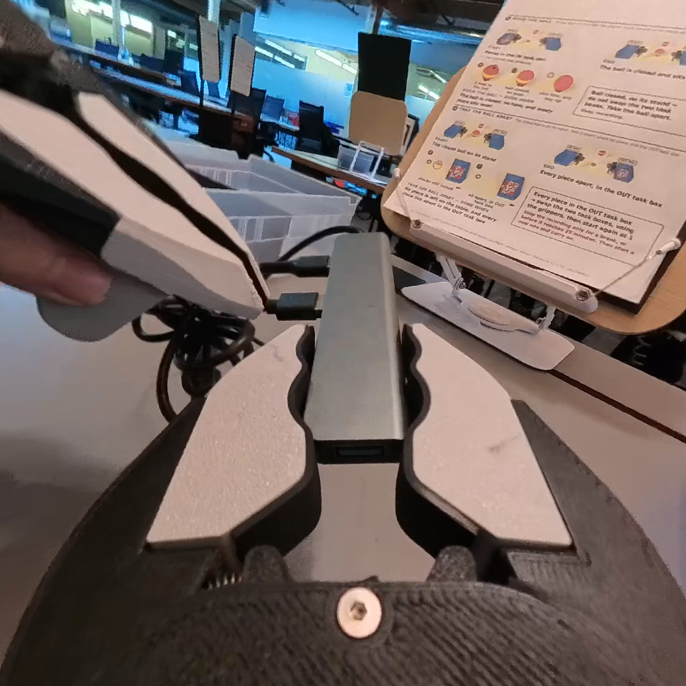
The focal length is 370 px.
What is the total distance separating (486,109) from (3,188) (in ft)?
1.577

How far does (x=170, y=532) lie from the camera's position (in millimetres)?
64

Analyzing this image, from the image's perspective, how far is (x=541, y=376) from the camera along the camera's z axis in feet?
1.354

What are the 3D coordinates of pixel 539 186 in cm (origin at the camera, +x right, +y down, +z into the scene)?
(20.8, -16.4, 38.9)

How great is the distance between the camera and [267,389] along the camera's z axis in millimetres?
97

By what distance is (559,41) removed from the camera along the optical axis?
41.7 cm

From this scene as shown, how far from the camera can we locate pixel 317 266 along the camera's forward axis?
0.174 m

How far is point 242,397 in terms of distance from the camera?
94mm

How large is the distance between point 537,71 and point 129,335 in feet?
1.642

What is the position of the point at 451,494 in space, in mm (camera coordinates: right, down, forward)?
(20, 29, 68)

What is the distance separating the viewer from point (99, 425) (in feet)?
0.696

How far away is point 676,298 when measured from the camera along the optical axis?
0.324 m

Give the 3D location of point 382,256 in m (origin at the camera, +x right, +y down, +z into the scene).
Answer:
(0.018, -0.039, 0.172)

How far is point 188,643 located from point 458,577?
3.8 cm

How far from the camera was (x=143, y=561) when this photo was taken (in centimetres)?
6.0
